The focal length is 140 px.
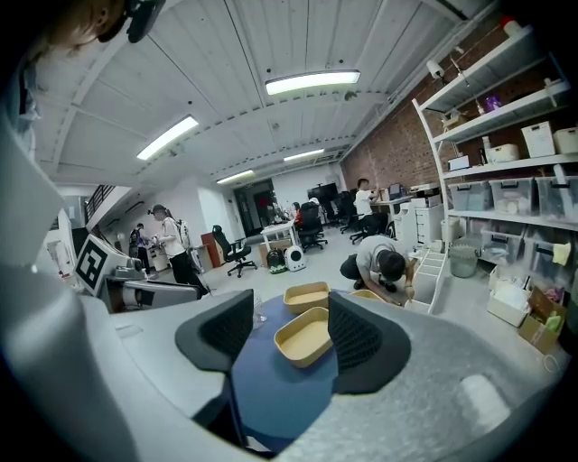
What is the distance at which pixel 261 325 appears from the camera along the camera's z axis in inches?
15.08

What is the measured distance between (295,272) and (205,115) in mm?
2943

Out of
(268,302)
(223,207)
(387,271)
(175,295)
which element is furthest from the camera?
(223,207)

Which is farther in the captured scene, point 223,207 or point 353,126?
point 223,207

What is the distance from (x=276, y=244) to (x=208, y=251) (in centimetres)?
225.7

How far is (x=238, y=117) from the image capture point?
1926 millimetres

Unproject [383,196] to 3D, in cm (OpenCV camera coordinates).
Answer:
(184.8, -60.0, 233.1)

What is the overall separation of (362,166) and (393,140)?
1531 mm

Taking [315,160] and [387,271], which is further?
[315,160]

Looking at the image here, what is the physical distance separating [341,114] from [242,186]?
3.630 metres

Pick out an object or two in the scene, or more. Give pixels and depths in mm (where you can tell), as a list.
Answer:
- person (380, 264): 803 mm
- white rack (424, 270)

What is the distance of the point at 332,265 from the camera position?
2035 mm

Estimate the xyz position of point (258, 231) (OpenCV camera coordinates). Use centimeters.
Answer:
(-105.0, 15.9, 470.7)

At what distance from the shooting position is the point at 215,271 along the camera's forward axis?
10.242 ft

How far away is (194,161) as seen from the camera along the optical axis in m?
2.843

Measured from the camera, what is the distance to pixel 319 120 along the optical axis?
8.526 ft

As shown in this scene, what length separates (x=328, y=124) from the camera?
2850 millimetres

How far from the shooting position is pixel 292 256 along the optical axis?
7.079 ft
